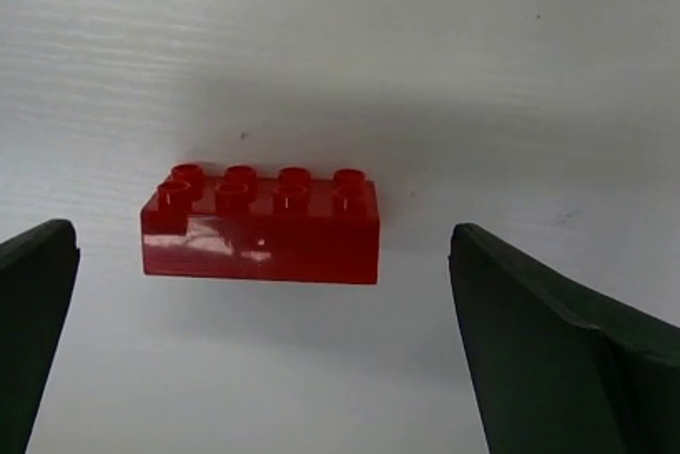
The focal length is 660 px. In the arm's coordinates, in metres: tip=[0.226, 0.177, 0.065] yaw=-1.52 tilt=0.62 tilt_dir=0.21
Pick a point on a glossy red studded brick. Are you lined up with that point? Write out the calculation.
Glossy red studded brick: at (231, 225)
Spot straight below the gripper: (276, 198)
Offset right in the image ≈ -0.011 m
Offset up in the image ≈ -0.005 m
Image right, in the arm's axes = (cos(yaw), sin(yaw)) = (cos(-1.52), sin(-1.52)) = (0.051, -0.999)
Image up, in the arm's axes = (-sin(yaw), cos(yaw)) = (0.999, 0.051)
Move = offset right · image right + offset up · image up = -0.011 · (0.051, -0.999) + (-0.005) · (0.999, 0.051) = (-0.006, 0.011) m
New position = tip + move = (0.226, 0.177) + (-0.006, 0.011) = (0.220, 0.188) m
Length of the move = √((-0.006)² + 0.011²) = 0.013 m
Lined up (within 0.02 m)? 0.013 < 0.02, so yes
